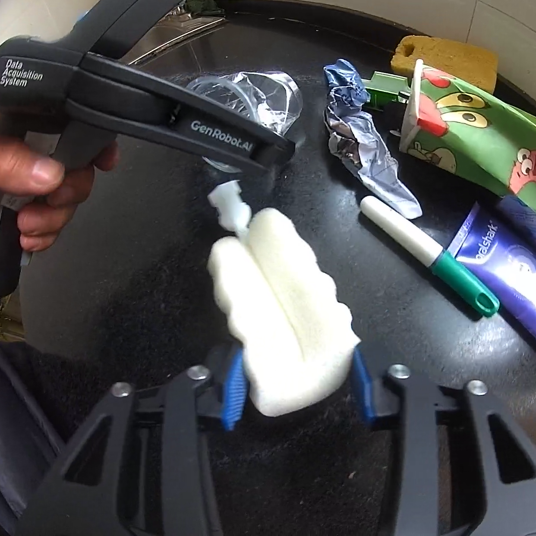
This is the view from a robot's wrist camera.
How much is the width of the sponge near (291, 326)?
0.045m

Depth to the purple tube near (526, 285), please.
0.116m

